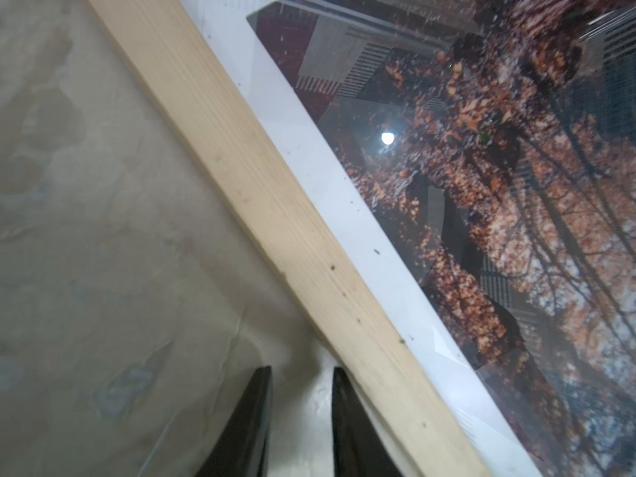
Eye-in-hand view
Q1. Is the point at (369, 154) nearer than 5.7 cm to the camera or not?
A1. No.

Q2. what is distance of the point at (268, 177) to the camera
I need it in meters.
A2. 0.101

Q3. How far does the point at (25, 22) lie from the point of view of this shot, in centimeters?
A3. 7.7

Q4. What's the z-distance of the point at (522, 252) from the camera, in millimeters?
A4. 131

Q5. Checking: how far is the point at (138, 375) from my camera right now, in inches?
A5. 3.4

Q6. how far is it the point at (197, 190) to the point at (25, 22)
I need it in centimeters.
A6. 7.1

